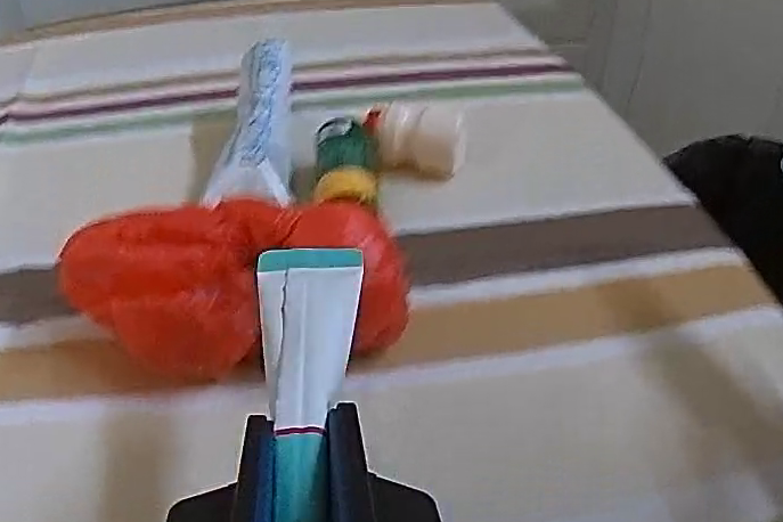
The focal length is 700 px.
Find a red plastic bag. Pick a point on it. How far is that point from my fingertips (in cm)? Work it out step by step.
Where the fingertips would meet: pixel (297, 444), depth ≈ 13.1 cm
Red plastic bag: pixel (165, 276), depth ≈ 18.8 cm
Ahead = object depth - fingertip depth = 18.8 - 13.1 = 5.7 cm
Right of the fingertips ≈ -3.6 cm
Down from the fingertips ≈ -3.1 cm
Distance = √(ahead² + right² + down²) = √(5.7² + (-3.6)² + (-3.1)²) = 7.4 cm
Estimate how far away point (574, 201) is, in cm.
25.8
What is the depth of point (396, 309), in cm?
19.2
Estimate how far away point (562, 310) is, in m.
0.217
